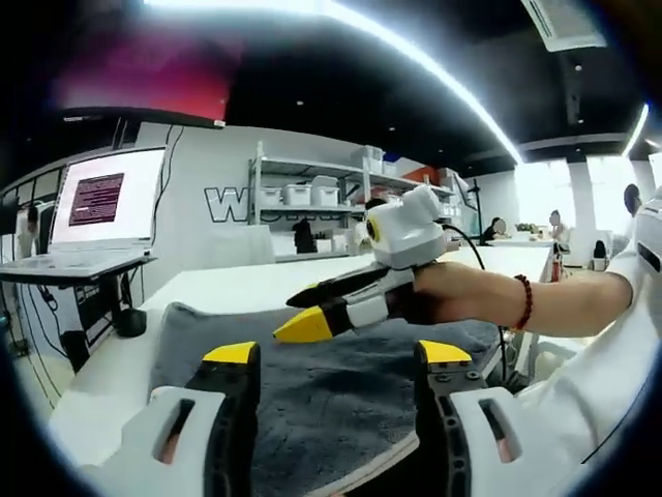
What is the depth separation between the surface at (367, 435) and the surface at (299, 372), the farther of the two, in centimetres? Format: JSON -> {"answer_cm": 7.3}
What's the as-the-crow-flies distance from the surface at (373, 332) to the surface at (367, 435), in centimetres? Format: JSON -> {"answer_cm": 15.0}
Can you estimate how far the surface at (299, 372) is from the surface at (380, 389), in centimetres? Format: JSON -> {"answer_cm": 7.1}
